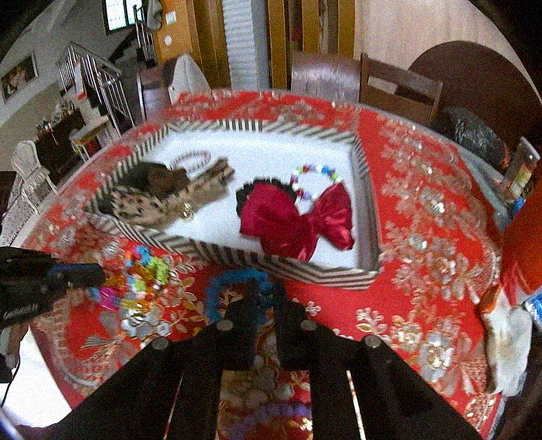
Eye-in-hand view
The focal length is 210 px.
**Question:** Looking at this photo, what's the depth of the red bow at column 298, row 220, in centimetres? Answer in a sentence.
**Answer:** The camera sees the red bow at column 298, row 220 at a depth of 17.6 cm.

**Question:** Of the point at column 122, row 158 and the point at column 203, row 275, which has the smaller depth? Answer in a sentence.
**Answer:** The point at column 122, row 158 and the point at column 203, row 275 differ in depth, and the closer of them is the point at column 203, row 275.

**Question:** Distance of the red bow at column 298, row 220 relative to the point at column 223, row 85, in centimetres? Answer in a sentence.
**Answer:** The 3D distance between the point at column 223, row 85 and the red bow at column 298, row 220 comes to 125.6 cm.

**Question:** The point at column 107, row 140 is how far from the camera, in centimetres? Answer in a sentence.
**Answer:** Measured from the camera, the point at column 107, row 140 is 201.4 cm away.

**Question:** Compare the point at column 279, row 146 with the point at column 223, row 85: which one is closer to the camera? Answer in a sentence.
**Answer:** In this photo, of the point at column 279, row 146 and the point at column 223, row 85, the one closer to the camera is the point at column 279, row 146.

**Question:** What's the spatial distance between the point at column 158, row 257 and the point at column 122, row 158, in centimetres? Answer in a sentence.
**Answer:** The estimated distance from the point at column 122, row 158 to the point at column 158, row 257 is 30.9 cm.

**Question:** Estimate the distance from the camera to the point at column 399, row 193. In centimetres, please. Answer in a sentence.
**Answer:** Looking through the camera, the point at column 399, row 193 is about 23.3 cm away.

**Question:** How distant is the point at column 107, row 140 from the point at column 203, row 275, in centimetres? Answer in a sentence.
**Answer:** The 3D distance between the point at column 203, row 275 and the point at column 107, row 140 comes to 300.4 cm.

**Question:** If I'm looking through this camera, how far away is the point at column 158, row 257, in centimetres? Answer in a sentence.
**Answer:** The camera sees the point at column 158, row 257 at a depth of 18.0 cm.

